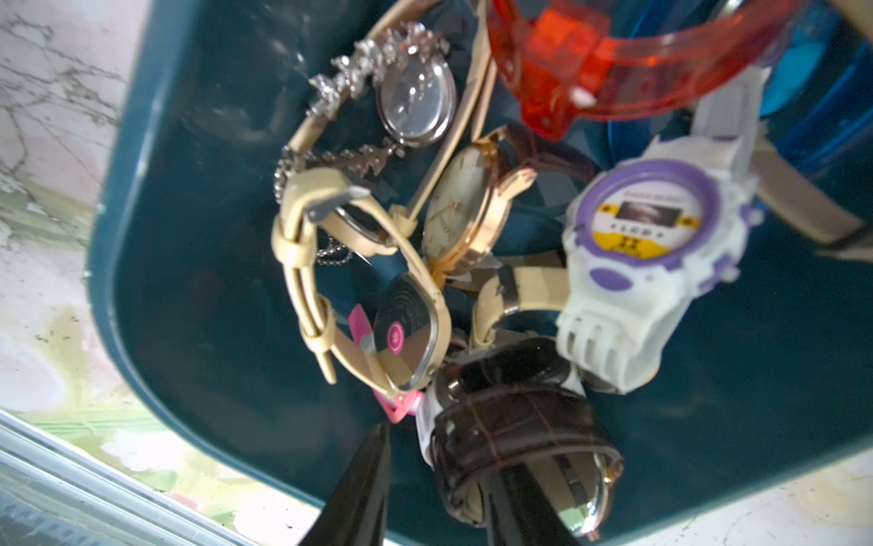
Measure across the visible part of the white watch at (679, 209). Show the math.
True size ≈ 6.9 cm
Opposite edges: (559, 352), (758, 117)
Size in the image = √((758 - 559)² + (352 - 117)²) = 308 px
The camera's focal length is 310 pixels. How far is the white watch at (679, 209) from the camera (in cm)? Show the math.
Distance = focal length × true size / size in the image = 310 × 6.9 / 308 = 6.9 cm
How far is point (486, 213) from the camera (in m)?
0.079
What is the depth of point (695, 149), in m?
0.071
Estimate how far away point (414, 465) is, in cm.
12.5
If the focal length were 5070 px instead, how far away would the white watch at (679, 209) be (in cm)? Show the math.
Distance = focal length × true size / size in the image = 5070 × 6.9 / 308 = 113.6 cm
